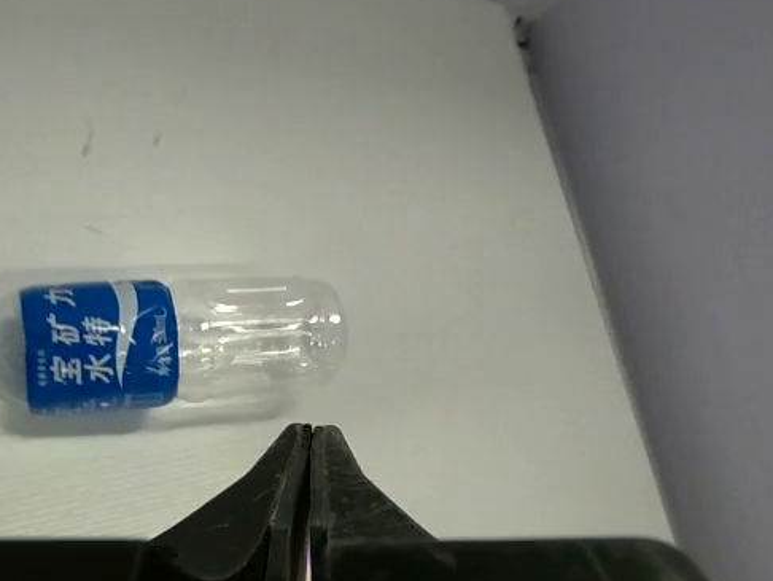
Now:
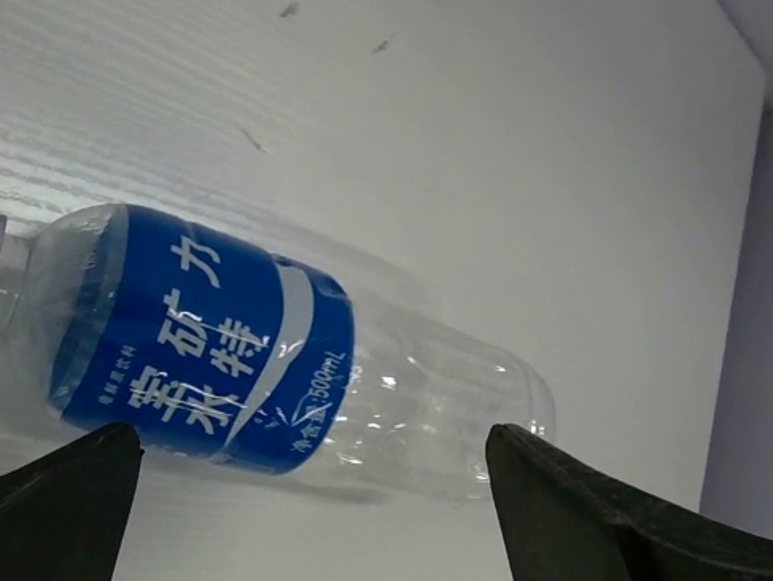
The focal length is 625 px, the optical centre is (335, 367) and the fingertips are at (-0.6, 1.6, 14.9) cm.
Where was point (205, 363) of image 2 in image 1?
[84, 344]
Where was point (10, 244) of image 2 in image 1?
out of view
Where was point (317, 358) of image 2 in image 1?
[150, 321]
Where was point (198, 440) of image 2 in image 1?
[104, 388]
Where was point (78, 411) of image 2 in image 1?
[33, 396]
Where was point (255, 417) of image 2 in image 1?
[127, 364]
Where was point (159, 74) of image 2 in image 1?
[23, 221]
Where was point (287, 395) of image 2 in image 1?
[139, 345]
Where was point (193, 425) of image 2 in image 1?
[96, 381]
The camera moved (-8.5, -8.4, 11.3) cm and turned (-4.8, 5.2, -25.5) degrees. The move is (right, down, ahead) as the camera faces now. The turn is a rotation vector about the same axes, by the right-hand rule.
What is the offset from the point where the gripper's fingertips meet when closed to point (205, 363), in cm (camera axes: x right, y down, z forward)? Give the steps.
Match in image 1: (84, 344)
Lens distortion: small
Without the rotation = (84, 344) rotated by (4.8, -5.2, 25.5) degrees = (62, 166)
Parallax in y = 166 − 363 = -197 px
Pixels from centre = 166 − 367 = -201 px
Depth = (focal length × move down − pixels from centre × move ahead) / parallax = (625 × (-8.4) − (-201) × 11.3) / (-197) = (-5250 − (-2271.3)) / (-197) = -2978.7 / (-197) = 15.1 cm
Right of the camera = (x − centre x) × depth / focal length = (205 − 335) × 15.1 / 625 = -3.1 cm
Down from the camera = (y − centre y) × depth / focal length = (363 − 367) × 15.1 / 625 = -0.1 cm
From the fingertips = (right, down, depth) − fingertips = (-3.1, -0.1, 15.1) − (-0.6, 1.6, 14.9) = (-2.5, -1.7, 0.2) cm
Between the fingers? maybe
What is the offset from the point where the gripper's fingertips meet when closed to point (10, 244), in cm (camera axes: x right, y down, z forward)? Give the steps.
Match in image 1: out of view, so can't triangulate
Depth by eye ≈ 14.1 cm
Right of the camera = (x − centre x) × depth / focal length = (10 − 335) × 14.1 / 625 = -7.3 cm
Down from the camera = (y − centre y) × depth / focal length = (244 − 367) × 14.1 / 625 = -2.8 cm
From the fingertips = (right, down, depth) − fingertips = (-7.3, -2.8, 14.1) − (-0.6, 1.6, 14.9) = (-6.7, -4.4, -0.8) cm
Between the fingers? no
